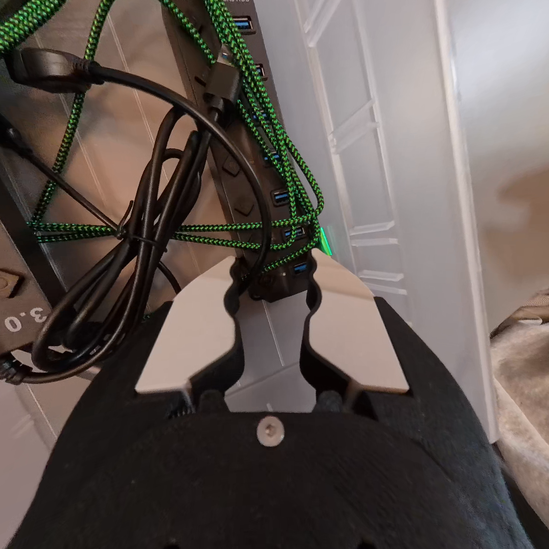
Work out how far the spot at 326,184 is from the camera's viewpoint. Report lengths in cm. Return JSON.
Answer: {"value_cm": 13.2}
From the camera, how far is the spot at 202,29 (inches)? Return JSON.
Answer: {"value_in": 4.1}
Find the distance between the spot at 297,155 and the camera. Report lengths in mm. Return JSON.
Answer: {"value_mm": 116}
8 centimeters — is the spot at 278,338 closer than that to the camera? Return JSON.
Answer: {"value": false}
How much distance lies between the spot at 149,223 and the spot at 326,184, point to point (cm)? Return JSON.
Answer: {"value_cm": 9.5}
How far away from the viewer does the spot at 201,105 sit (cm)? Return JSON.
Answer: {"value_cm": 11.1}
